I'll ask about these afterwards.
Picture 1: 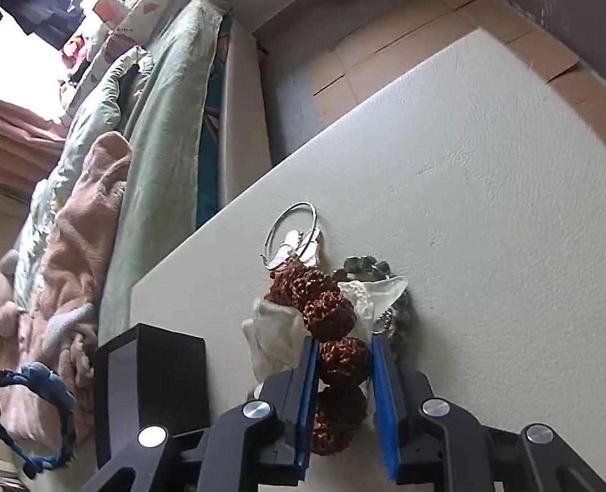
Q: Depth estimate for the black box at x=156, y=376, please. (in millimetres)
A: around 211 mm
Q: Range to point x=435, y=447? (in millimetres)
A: around 65 mm
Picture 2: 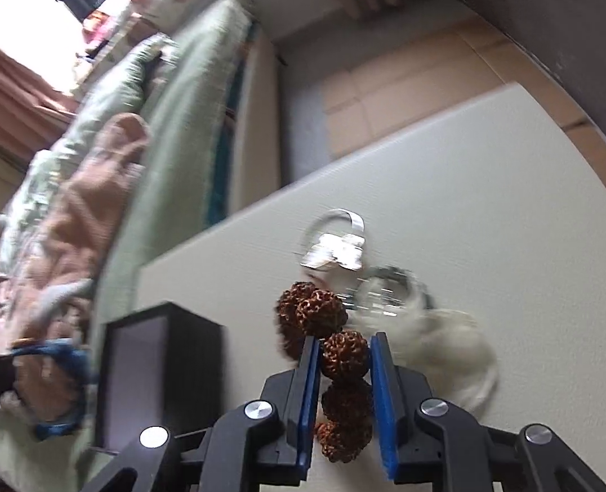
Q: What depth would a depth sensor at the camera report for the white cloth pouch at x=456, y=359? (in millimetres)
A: around 164 mm
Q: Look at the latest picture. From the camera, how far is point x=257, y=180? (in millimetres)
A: around 790 mm
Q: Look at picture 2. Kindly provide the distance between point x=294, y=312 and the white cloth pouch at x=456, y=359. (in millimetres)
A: around 92 mm
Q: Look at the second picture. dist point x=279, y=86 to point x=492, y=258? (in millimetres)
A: around 1439 mm
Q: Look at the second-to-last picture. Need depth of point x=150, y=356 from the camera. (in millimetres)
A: around 213 mm
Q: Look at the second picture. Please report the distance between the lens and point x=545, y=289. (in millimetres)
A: around 150 mm
